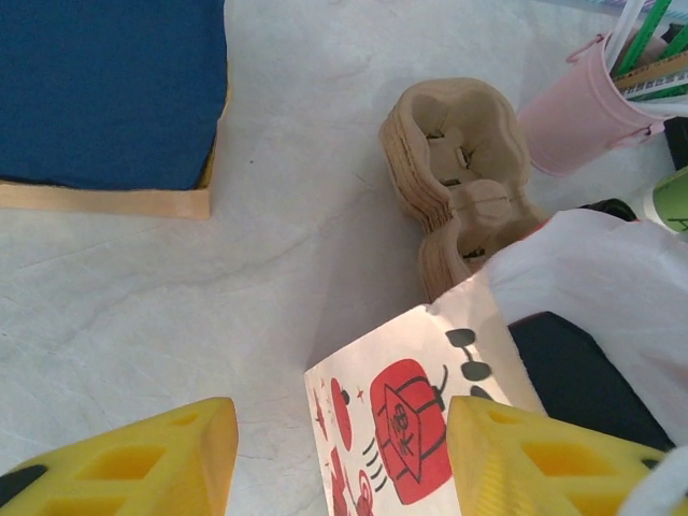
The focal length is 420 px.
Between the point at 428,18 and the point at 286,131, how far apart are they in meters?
0.227

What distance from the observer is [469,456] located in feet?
0.263

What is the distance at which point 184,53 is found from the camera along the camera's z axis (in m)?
0.334

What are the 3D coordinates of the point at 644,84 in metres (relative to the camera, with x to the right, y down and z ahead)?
(0.272, -0.155, 0.371)

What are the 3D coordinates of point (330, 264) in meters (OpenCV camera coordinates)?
(-0.006, 0.005, 0.362)

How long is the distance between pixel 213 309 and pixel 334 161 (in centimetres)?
17.0

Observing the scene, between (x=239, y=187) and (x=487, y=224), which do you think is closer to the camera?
(x=487, y=224)

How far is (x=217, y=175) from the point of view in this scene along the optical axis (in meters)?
0.355

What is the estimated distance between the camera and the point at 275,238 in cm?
35.5

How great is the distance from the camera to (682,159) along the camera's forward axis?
505 millimetres

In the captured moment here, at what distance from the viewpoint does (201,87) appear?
33.0 cm

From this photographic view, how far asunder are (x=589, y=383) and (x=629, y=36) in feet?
1.186

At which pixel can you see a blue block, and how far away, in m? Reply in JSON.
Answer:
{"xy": [109, 87], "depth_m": 0.315}

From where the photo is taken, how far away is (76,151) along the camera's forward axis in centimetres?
29.5

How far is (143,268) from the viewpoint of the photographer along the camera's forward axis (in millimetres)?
321

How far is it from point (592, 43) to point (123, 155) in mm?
414

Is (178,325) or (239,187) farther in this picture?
(239,187)

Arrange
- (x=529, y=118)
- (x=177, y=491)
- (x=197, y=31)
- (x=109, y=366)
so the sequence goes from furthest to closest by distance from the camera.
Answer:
(x=529, y=118), (x=197, y=31), (x=109, y=366), (x=177, y=491)
